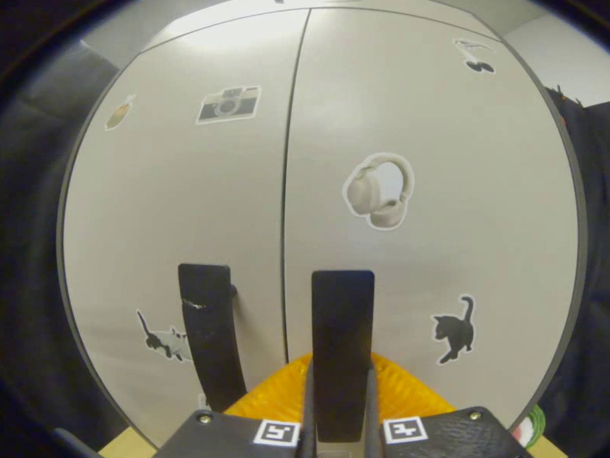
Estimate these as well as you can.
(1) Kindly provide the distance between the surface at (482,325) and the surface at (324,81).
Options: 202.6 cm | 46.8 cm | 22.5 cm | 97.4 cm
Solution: 22.5 cm
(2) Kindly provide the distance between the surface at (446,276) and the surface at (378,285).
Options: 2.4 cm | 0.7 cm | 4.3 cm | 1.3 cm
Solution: 4.3 cm
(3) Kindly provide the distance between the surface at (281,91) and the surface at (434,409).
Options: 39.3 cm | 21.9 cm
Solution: 21.9 cm
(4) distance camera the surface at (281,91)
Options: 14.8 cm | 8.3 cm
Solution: 14.8 cm
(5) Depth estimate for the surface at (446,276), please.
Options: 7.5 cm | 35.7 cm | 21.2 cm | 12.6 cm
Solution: 12.6 cm
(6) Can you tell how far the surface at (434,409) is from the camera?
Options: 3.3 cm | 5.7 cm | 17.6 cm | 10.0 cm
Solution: 5.7 cm
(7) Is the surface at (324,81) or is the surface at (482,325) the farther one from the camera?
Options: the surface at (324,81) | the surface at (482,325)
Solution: the surface at (324,81)
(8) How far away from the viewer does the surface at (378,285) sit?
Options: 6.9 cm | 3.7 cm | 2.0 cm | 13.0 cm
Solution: 13.0 cm
